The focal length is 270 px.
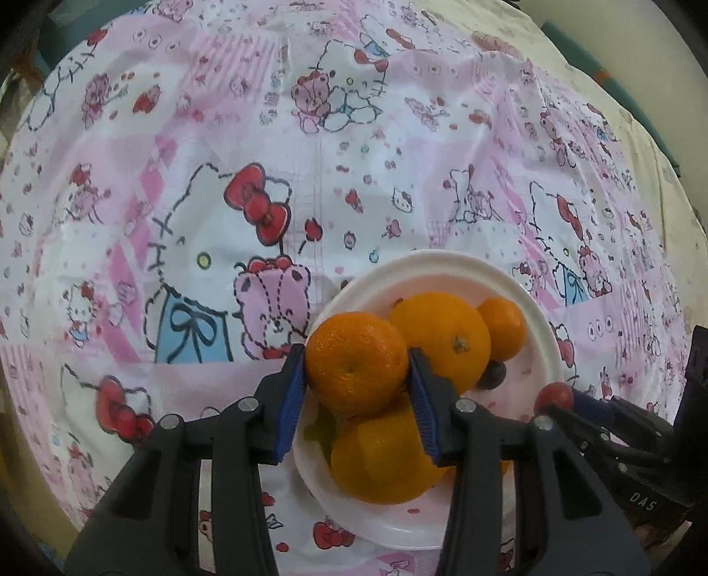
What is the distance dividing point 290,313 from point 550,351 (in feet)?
0.632

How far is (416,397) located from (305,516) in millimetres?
108

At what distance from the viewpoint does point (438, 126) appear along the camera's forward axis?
218 mm

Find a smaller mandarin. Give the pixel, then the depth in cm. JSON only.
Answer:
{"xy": [504, 328], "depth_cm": 15.0}

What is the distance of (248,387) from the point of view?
0.126 meters

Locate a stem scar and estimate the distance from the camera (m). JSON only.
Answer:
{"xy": [461, 343], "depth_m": 0.124}

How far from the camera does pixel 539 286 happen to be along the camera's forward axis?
0.200 metres

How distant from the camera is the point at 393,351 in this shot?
0.104 meters

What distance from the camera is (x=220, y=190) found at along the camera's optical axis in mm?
153

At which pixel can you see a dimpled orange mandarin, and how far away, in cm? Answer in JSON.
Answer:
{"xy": [357, 360], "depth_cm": 10.0}

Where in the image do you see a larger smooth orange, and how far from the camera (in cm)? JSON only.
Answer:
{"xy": [381, 461], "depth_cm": 9.6}

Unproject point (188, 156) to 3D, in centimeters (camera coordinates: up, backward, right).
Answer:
(9.5, -15.8, -12.4)

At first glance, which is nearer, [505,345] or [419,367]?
[419,367]

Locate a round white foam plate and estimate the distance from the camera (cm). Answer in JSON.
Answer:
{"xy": [446, 261], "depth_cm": 17.1}

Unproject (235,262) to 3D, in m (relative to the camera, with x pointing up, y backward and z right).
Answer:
(0.013, -0.144, -0.068)

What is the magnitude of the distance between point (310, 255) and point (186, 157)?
12.5cm

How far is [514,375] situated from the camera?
0.177 meters

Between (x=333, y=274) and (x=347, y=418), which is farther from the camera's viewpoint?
(x=333, y=274)

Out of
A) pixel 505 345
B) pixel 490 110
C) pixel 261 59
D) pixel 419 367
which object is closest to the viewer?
pixel 419 367

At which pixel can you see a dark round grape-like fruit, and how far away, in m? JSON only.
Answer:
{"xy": [493, 375], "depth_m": 0.166}

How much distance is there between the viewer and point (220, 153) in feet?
0.545

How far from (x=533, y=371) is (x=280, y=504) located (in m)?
0.200

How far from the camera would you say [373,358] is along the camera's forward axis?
0.100 metres
